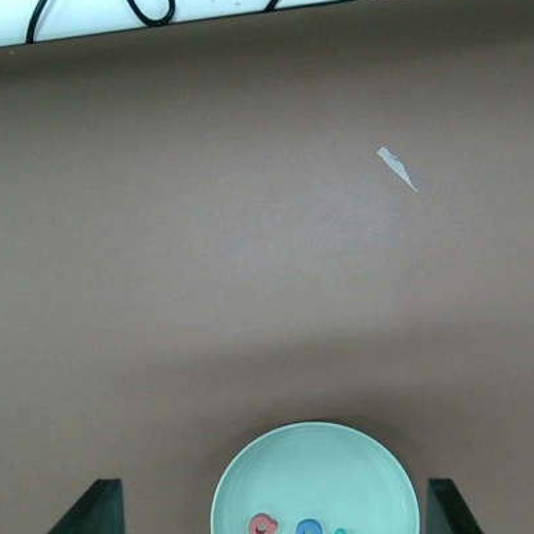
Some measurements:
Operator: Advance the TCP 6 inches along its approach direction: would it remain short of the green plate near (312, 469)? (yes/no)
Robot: Yes
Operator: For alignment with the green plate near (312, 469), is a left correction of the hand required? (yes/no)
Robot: No
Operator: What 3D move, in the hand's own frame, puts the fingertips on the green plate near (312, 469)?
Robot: Right 0.5 inches, down 5.4 inches, forward 13.0 inches
